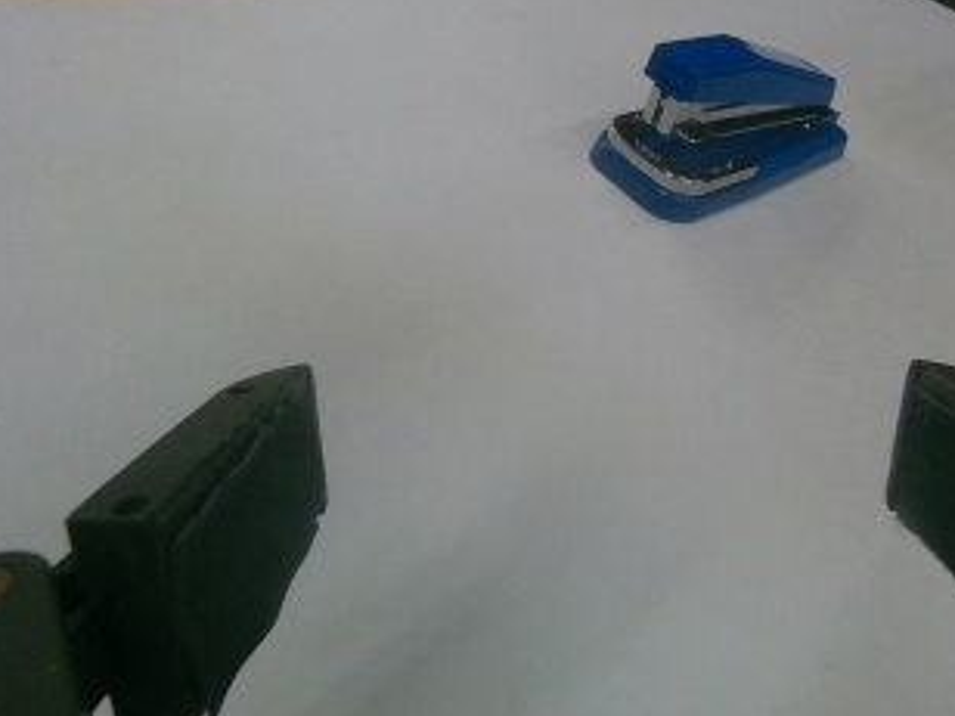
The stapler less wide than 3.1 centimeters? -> No
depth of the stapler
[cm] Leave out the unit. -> 27.8
